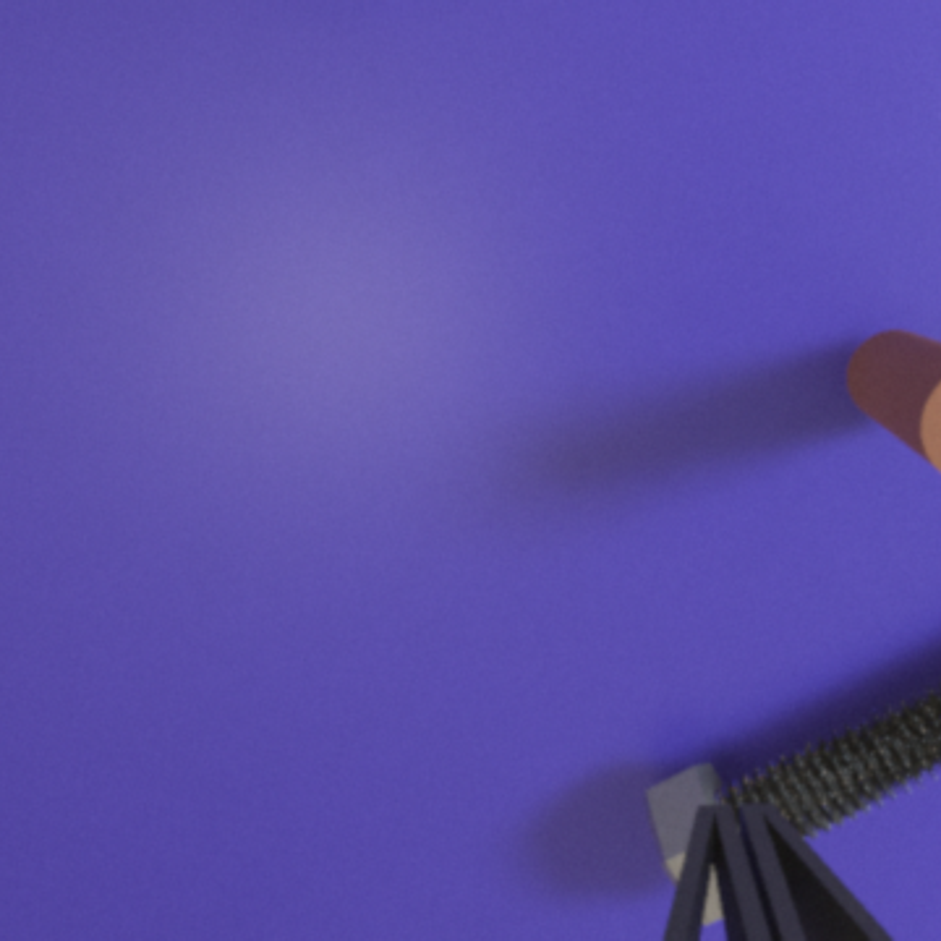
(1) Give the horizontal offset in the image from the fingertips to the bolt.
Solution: 6.0cm to the right.
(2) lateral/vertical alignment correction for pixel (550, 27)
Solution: 1.9cm to the left and 8.8cm up.
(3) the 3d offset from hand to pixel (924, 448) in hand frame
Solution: 4.2cm to the right, 1.6cm up and 7.3cm forward.
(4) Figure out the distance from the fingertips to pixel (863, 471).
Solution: About 14.4cm.
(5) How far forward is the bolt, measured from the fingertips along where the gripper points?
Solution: About 10.6cm.
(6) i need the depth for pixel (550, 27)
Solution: About 20.7cm.
